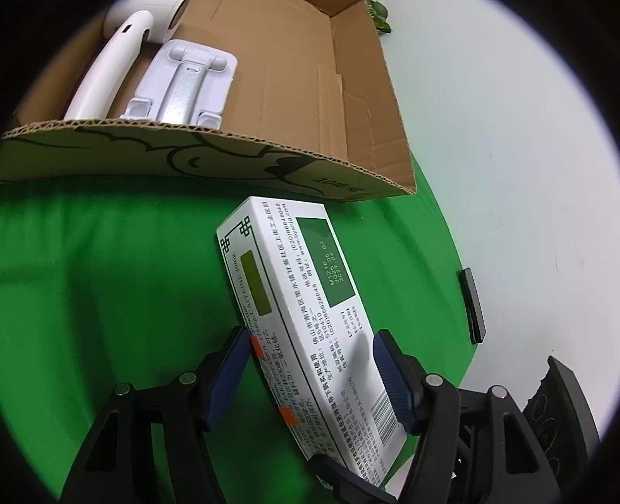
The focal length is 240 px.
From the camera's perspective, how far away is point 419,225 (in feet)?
1.067

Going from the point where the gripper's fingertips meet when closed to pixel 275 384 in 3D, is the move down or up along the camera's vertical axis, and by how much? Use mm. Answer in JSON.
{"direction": "down", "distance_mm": 26}

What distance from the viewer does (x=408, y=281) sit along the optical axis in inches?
9.46

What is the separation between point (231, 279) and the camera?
11.8 centimetres

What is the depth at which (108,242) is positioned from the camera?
0.265ft

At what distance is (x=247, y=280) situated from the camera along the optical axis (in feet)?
0.355

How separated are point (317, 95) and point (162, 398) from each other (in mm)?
248

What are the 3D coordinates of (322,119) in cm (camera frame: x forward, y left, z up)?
(18.5, -1.0, 13.2)

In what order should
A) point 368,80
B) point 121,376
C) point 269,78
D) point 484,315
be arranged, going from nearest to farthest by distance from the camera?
point 121,376 < point 269,78 < point 368,80 < point 484,315

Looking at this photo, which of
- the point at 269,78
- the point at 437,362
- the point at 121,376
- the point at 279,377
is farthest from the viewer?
the point at 437,362

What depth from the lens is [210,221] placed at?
0.121m

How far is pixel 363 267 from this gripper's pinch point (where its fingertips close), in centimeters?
8.3

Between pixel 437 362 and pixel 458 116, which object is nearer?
pixel 437 362

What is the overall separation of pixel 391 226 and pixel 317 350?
0.195 m

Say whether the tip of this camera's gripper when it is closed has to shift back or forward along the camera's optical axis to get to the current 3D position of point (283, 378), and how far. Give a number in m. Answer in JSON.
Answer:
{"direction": "back", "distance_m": 0.025}

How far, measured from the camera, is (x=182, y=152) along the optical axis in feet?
0.281

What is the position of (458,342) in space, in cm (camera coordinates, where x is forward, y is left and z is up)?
(30.6, -23.1, -11.9)

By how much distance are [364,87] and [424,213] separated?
248 millimetres

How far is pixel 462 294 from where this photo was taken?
39.6 cm

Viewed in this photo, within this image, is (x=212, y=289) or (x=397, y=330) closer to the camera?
(x=212, y=289)

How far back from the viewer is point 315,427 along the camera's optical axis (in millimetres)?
102

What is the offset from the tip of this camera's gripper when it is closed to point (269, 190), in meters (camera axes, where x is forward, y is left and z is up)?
(0.024, 0.028, 0.087)

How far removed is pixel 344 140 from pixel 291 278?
0.166 meters

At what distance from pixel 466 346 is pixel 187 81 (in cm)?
48.6

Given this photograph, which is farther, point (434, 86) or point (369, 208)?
point (434, 86)

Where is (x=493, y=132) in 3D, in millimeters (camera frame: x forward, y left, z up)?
(376, -441, 325)

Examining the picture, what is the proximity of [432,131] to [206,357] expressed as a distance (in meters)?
0.700
